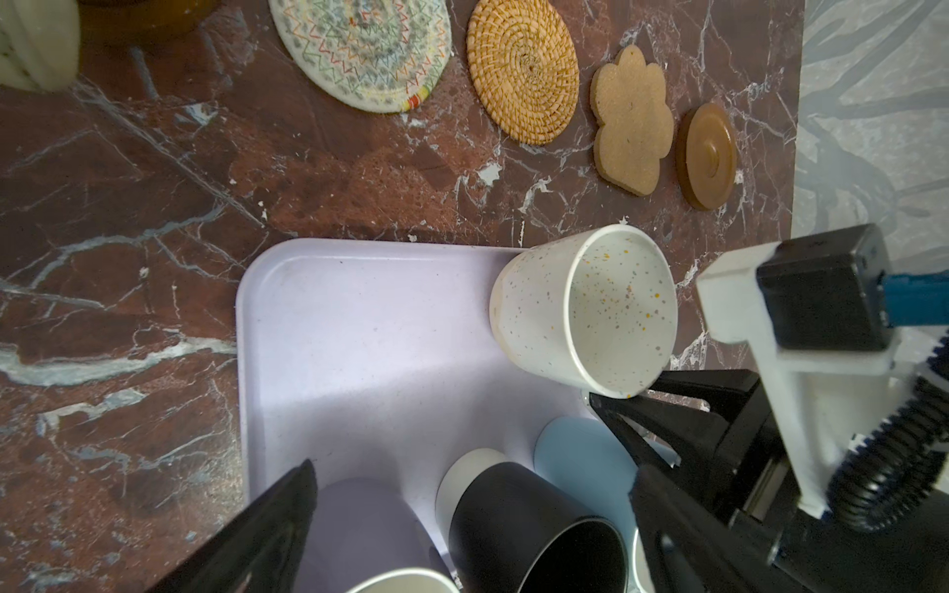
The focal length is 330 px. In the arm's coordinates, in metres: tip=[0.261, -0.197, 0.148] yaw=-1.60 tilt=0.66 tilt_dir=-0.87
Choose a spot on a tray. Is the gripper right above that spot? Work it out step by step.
Tray: pixel (380, 381)
Spot straight below the gripper: (362, 371)
Gap right in the image ≈ 0.011 m
Gap up in the image ≈ -0.008 m
Image right, in the arm's axes = (cos(yaw), sin(yaw)) = (cos(-1.60), sin(-1.60)) = (-0.029, -1.000)
Image up, in the arm's axes = (-sin(yaw), cos(yaw)) = (1.000, -0.029)
Move = gap right * image right + gap up * image up = 0.011 * (-0.029, -1.000) + (-0.008) * (1.000, -0.029) = (-0.008, -0.011) m
Goal = tip + move = (0.261, -0.197) + (-0.008, -0.011) = (0.253, -0.208) m
Distance to move = sqrt((-0.008)^2 + (-0.011)^2) = 0.014 m
Lined up (within 0.02 m)? 0.014 < 0.02, so yes
